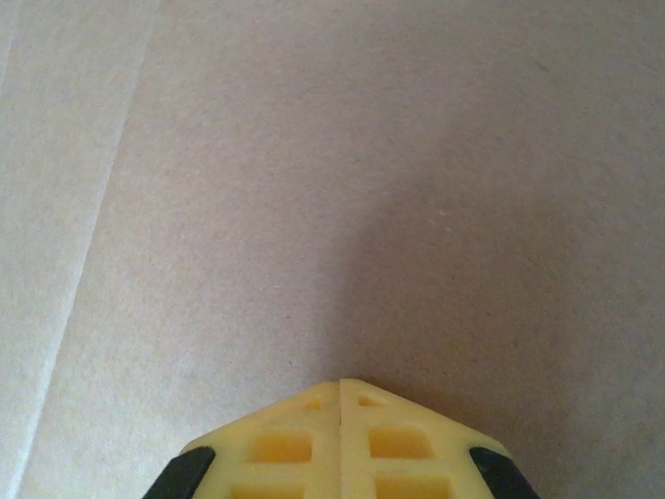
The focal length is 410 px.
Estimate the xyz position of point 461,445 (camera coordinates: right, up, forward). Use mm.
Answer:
(20, -30, 63)

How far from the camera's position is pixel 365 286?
9.3cm

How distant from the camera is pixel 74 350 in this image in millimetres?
128

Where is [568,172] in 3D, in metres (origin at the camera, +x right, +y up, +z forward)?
(0.045, 0.015, 0.077)

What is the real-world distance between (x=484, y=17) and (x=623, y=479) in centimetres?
9.2

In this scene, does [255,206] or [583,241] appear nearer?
[583,241]

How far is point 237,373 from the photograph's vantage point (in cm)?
10.7

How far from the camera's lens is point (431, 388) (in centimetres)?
8.9

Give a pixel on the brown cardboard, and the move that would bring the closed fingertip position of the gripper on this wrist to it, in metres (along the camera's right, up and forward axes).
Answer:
[344, 187], offset (0.001, 0.049, -0.001)

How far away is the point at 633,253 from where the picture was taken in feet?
0.242

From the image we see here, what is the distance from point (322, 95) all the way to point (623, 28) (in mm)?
58

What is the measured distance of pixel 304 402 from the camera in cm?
8.0

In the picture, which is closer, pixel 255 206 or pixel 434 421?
pixel 434 421

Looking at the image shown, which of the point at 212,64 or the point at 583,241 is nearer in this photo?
the point at 583,241

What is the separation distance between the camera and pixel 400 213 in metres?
0.089

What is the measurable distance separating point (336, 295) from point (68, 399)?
100 mm

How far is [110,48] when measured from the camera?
4.44 inches

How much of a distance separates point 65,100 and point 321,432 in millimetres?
120
